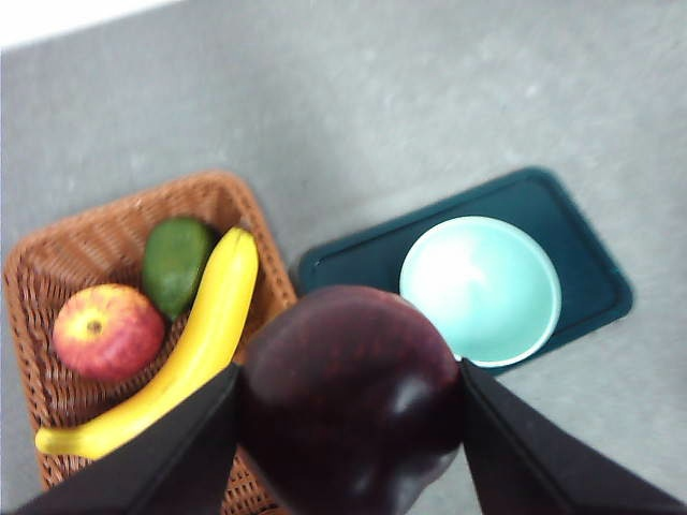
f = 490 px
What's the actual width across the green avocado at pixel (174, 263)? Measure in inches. 1.8
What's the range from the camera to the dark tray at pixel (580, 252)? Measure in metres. 0.452
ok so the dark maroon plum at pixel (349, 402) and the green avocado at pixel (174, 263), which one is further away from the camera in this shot green avocado
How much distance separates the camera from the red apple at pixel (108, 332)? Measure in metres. 0.343
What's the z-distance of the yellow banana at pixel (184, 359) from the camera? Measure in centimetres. 36.0
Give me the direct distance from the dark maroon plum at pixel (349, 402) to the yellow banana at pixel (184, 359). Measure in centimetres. 29.5
